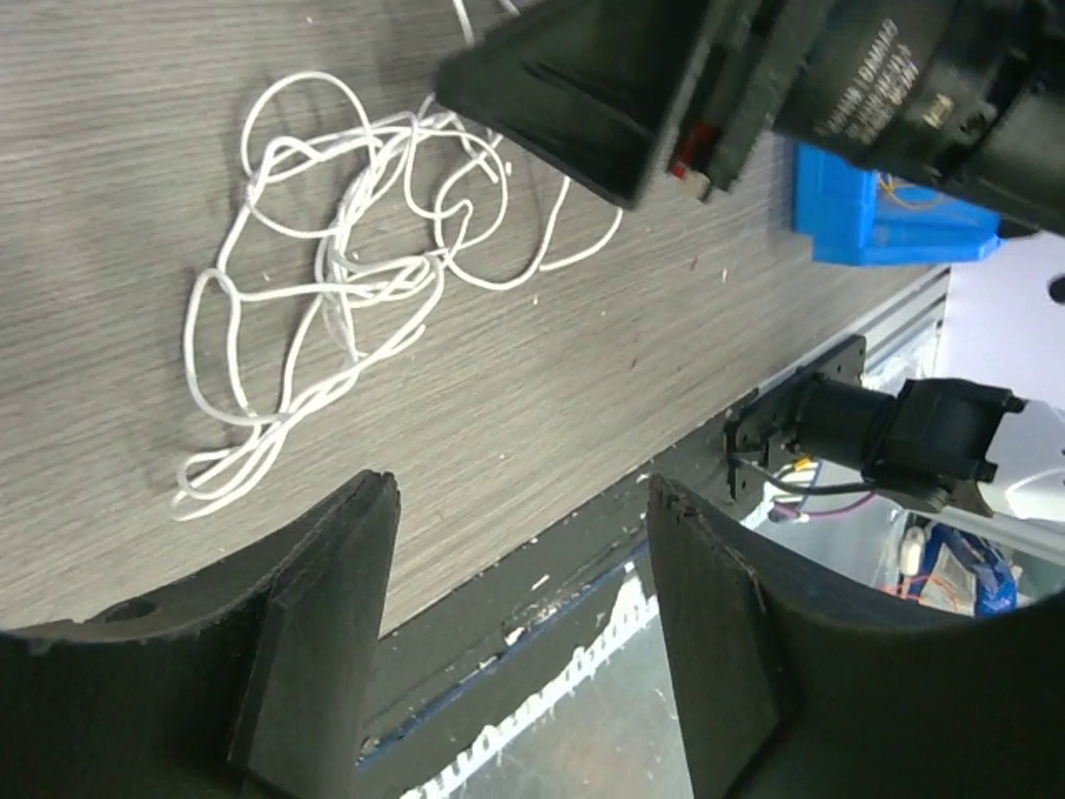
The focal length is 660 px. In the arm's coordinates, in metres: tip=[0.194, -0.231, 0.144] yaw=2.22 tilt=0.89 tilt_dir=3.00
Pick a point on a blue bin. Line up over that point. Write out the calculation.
Blue bin: pixel (859, 228)
Going straight down, the gripper lands at: (292, 373)
Offset right in the picture ~ 0.337 m
Offset up in the picture ~ 0.047 m
Picture right, in the arm's axes = (cos(yaw), sin(yaw)) = (cos(2.22), sin(2.22)) = (-0.605, 0.797)
Picture up, in the arm's axes = (-sin(yaw), cos(yaw)) = (-0.797, -0.605)
Move = offset right * picture right + offset up * picture up = 0.337 * (-0.605, 0.797) + 0.047 * (-0.797, -0.605) = (-0.241, 0.240) m
Goal = tip + move = (0.194, -0.231) + (-0.241, 0.240) = (-0.047, 0.009) m
Length of the move = sqrt((-0.241)**2 + 0.240**2) = 0.340 m
Lined up before moving (within 0.02 m)? 0.340 >= 0.02, so no
